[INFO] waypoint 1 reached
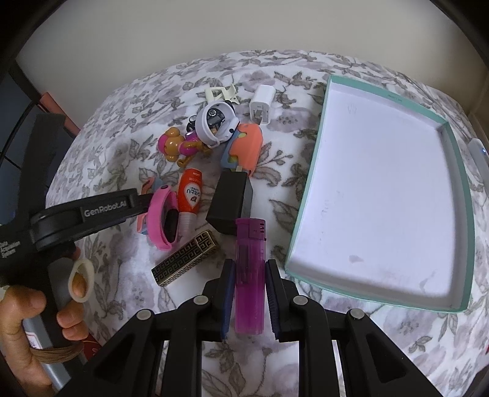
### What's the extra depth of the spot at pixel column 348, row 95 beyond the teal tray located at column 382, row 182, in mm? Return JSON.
{"estimate_mm": 53}

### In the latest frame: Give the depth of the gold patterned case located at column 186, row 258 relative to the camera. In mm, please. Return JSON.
{"estimate_mm": 177}

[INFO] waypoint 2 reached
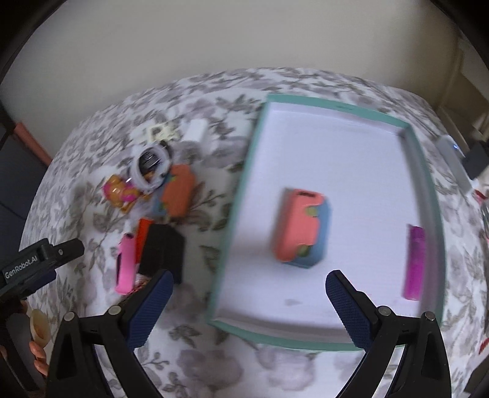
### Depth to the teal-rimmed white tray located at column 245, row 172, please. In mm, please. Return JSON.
{"estimate_mm": 181}

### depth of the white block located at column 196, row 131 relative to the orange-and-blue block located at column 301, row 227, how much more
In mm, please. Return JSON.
{"estimate_mm": 51}

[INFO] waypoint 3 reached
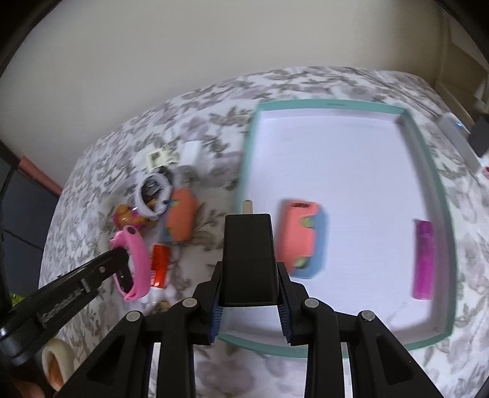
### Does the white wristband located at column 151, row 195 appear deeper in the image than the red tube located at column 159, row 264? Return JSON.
{"estimate": true}

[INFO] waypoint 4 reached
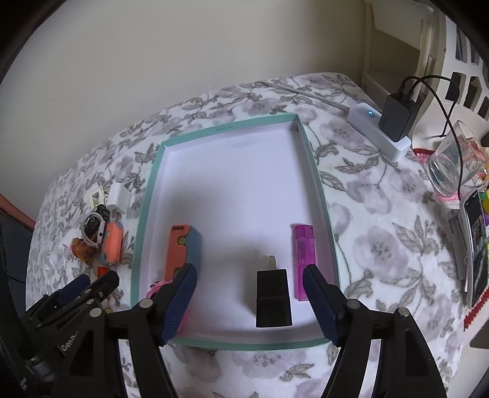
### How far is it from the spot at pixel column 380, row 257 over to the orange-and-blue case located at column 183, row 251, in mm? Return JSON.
{"estimate_mm": 225}

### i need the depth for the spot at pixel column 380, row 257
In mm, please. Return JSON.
{"estimate_mm": 174}

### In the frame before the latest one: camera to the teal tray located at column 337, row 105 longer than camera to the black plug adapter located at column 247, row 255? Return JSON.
{"estimate": true}

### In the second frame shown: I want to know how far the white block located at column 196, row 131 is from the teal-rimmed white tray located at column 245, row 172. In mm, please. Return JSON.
{"estimate_mm": 89}

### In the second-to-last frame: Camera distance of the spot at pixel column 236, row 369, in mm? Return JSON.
{"estimate_mm": 131}

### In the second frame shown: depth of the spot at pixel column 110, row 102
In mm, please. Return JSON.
{"estimate_mm": 452}

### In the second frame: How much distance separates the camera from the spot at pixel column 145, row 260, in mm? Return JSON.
{"estimate_mm": 149}

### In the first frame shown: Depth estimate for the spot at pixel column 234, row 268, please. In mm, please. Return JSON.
{"estimate_mm": 112}

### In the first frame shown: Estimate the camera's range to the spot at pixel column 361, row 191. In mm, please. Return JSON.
{"estimate_mm": 173}

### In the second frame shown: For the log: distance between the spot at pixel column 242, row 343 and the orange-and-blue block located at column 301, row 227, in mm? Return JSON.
{"estimate_mm": 119}

